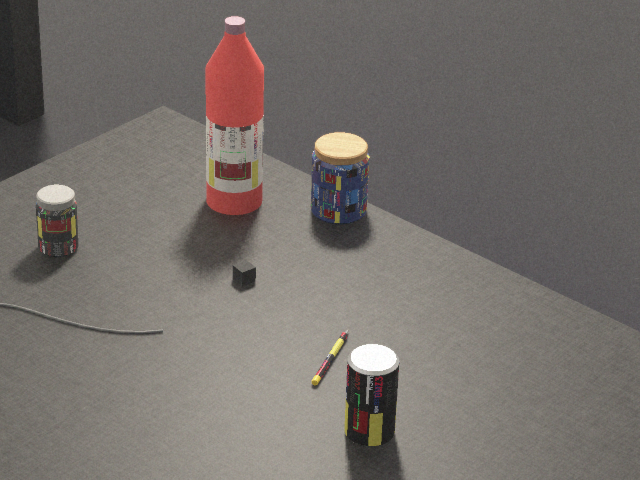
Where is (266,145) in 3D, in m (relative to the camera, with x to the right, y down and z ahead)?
(-0.142, -0.251, 4.848)

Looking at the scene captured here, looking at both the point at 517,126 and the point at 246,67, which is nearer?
the point at 246,67

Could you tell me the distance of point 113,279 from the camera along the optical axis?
8.785 feet

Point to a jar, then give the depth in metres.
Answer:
[57,221], 2.683 metres

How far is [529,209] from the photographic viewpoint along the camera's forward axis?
4.608 m

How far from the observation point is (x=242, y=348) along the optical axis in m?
2.541

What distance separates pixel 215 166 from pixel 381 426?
0.627 metres

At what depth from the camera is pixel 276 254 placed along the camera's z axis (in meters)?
2.747

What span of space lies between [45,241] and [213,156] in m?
0.291

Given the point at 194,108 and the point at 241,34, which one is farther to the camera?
the point at 194,108

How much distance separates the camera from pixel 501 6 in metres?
5.625

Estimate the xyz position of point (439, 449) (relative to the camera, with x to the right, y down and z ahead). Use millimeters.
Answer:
(155, 271, 2364)

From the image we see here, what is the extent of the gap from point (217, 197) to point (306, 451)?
603mm

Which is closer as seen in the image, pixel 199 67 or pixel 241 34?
pixel 241 34

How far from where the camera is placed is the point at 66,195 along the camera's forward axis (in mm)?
2688

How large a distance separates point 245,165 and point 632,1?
314.8cm

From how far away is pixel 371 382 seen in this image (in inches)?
90.69

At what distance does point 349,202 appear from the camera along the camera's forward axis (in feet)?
9.184
